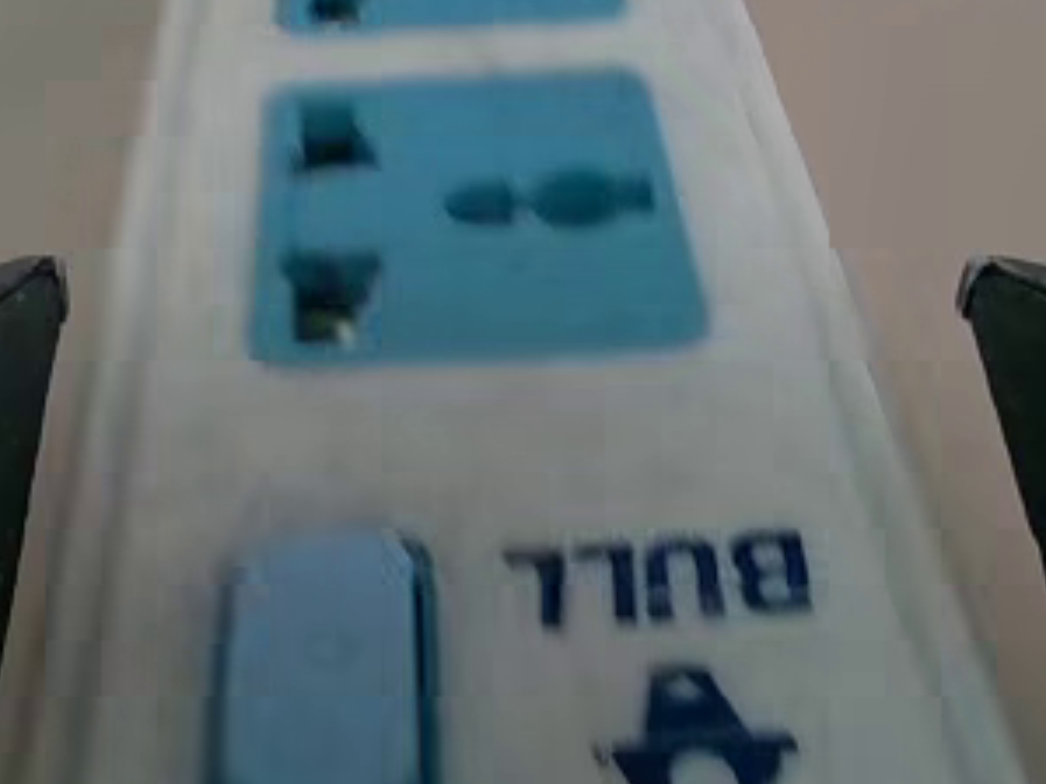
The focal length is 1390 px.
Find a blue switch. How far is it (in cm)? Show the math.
Position in the image: (323, 691)
Edges: (215, 694), (432, 694)
Apparent size = 432 - 215 = 217 px
Real size ≈ 1.2 cm
Distance = focal length × real size / apparent size = 1390 × 1.2 / 217 = 7.7 cm
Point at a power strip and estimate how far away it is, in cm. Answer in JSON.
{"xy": [502, 649], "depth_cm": 7.8}
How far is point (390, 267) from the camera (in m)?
0.102
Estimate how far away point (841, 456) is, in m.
0.085
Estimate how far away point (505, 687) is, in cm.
7.7
